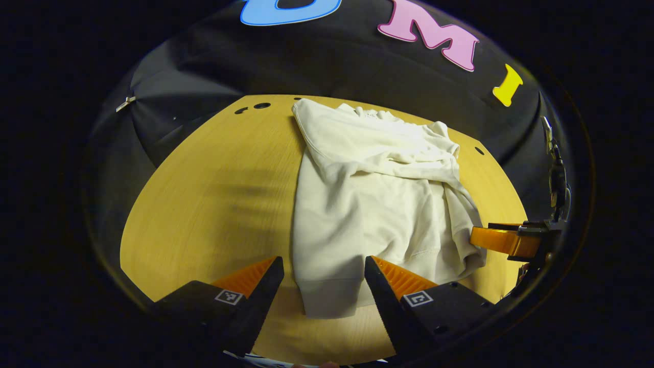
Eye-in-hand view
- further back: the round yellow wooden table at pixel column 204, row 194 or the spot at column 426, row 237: round yellow wooden table at pixel column 204, row 194
